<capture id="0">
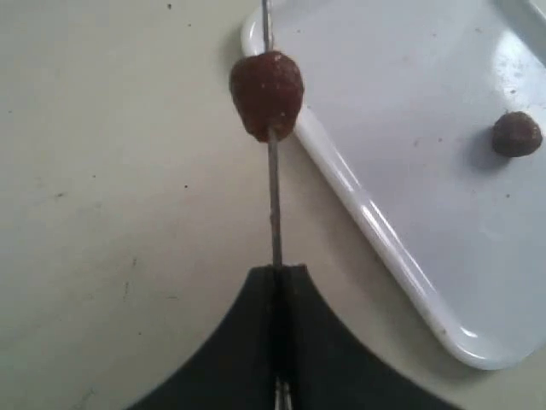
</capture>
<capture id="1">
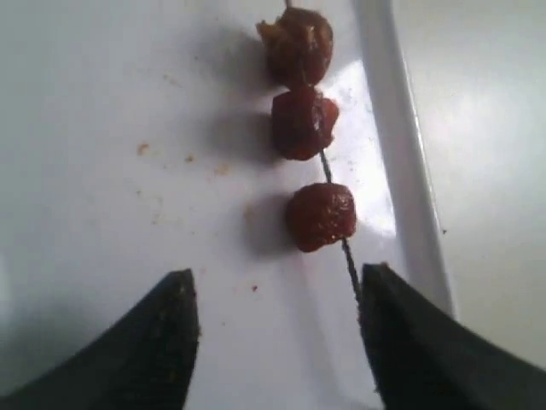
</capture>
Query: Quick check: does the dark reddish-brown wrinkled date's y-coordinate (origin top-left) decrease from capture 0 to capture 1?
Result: no
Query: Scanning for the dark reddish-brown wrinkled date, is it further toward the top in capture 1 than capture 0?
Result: no
